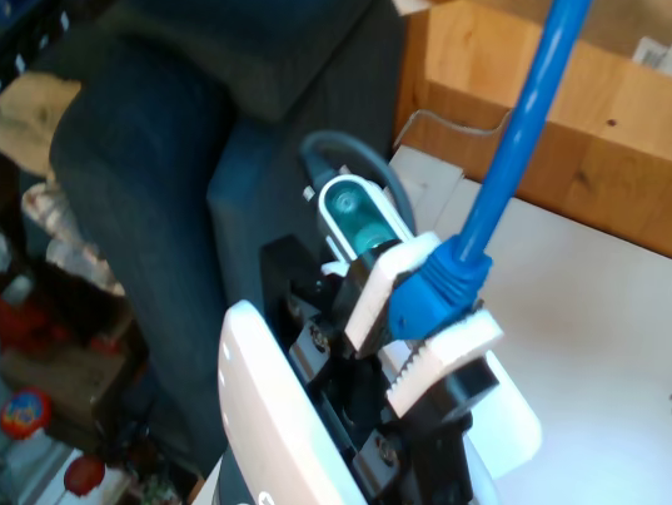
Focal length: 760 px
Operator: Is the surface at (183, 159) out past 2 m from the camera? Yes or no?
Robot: no
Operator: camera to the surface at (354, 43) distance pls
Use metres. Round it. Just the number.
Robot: 1.4
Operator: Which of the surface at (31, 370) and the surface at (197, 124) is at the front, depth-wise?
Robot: surface at (197, 124)
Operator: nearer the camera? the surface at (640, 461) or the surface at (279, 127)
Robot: surface at (279, 127)
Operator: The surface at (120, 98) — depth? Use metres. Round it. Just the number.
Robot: 1.1
